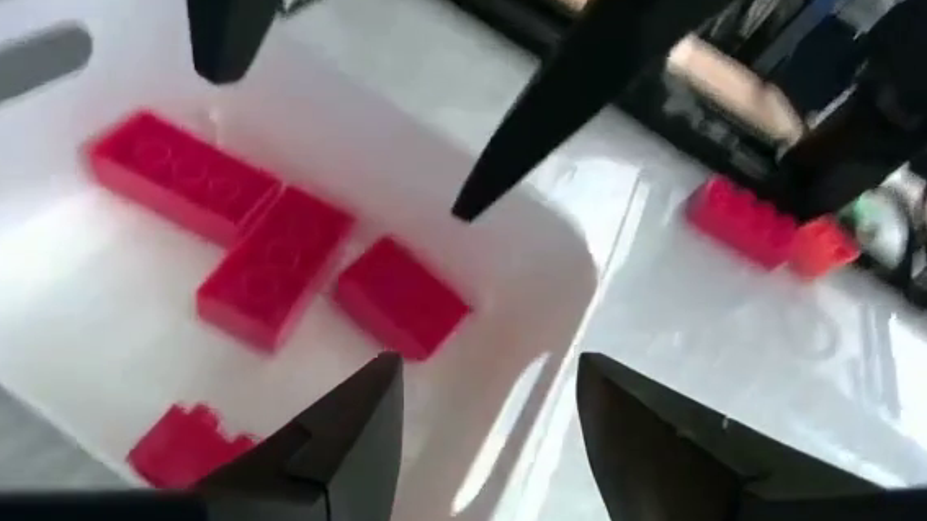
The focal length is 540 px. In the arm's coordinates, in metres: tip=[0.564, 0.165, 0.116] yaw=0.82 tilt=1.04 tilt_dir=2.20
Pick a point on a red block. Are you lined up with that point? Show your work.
Red block: at (157, 165)
Where the gripper would land if it went straight down: (375, 512)
Gap right in the picture ~ -0.104 m
Gap up in the picture ~ 0.113 m
Picture right, in the arm's axes = (cos(yaw), sin(yaw)) = (cos(0.82), sin(0.82)) = (0.682, 0.731)
Picture up, in the arm's axes = (-sin(yaw), cos(yaw)) = (-0.731, 0.682)
Move = gap right * picture right + gap up * picture up = -0.104 * (0.682, 0.731) + 0.113 * (-0.731, 0.682) = (-0.154, 0.001) m
New position = tip + move = (0.564, 0.165) + (-0.154, 0.001) = (0.410, 0.166) m
Length of the move = sqrt((-0.154)**2 + 0.001**2) = 0.154 m
Lined up (within 0.02 m)? 0.154 >= 0.02, so no
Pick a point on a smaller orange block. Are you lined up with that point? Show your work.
Smaller orange block: at (826, 250)
Where the gripper would land if it went straight down: (375, 512)
Gap right in the picture ~ 0.276 m
Gap up in the picture ~ 0.176 m
Picture right, in the arm's axes = (cos(yaw), sin(yaw)) = (cos(0.82), sin(0.82)) = (0.682, 0.731)
Picture up, in the arm's axes = (-sin(yaw), cos(yaw)) = (-0.731, 0.682)
Move = gap right * picture right + gap up * picture up = 0.276 * (0.682, 0.731) + 0.176 * (-0.731, 0.682) = (0.060, 0.322) m
New position = tip + move = (0.564, 0.165) + (0.060, 0.322) = (0.624, 0.487) m
Length of the move = sqrt(0.060**2 + 0.322**2) = 0.328 m
Lined up (within 0.02 m)? 0.328 >= 0.02, so no
